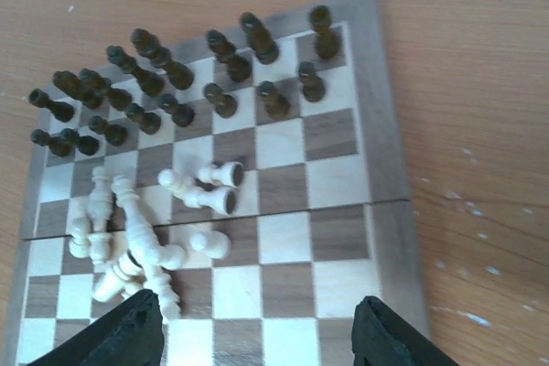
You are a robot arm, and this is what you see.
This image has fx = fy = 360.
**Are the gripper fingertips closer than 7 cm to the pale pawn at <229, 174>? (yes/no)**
no

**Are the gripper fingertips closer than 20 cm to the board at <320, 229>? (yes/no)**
yes

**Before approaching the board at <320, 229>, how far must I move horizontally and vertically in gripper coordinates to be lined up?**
right by 3.3 cm; down by 4.1 cm

